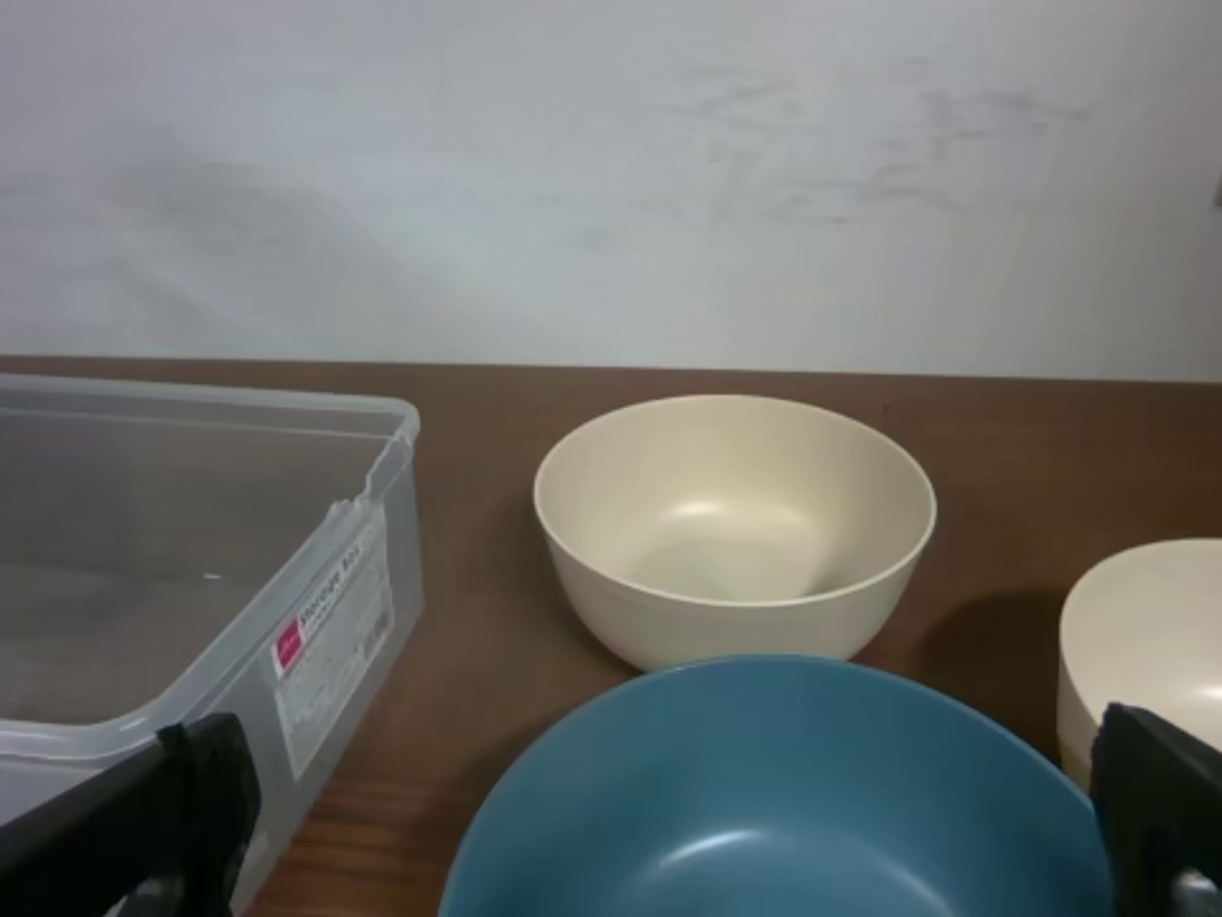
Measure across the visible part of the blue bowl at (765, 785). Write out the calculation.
Physical span ~ 15.2 cm
Edges: (497, 787), (1070, 787)
Span in pixels = 1070 - 497 = 573 px
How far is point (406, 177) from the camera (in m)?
0.58
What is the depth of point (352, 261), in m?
0.61
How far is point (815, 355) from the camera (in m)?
0.63
